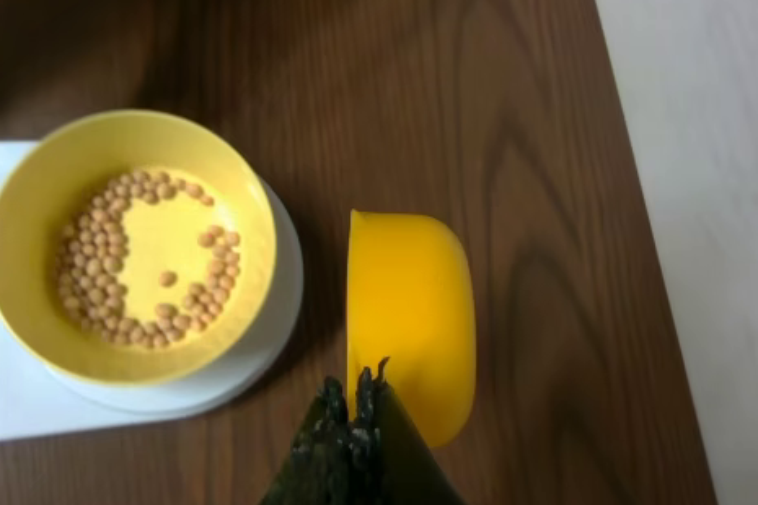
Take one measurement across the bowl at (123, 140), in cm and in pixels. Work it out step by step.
True size ≈ 12.1 cm
Edge pixels: (131, 111), (131, 383)
Size in pixels = 383 - 111 = 272 px
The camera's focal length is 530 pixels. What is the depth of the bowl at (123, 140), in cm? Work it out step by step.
Distance = focal length * true size / size in pixels = 530 * 12.1 / 272 = 23.6 cm
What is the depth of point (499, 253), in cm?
36.0
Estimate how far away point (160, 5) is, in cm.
33.5
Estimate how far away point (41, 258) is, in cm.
24.3
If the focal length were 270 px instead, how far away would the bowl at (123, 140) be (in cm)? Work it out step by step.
Distance = focal length * true size / size in pixels = 270 * 12.1 / 272 = 12.0 cm
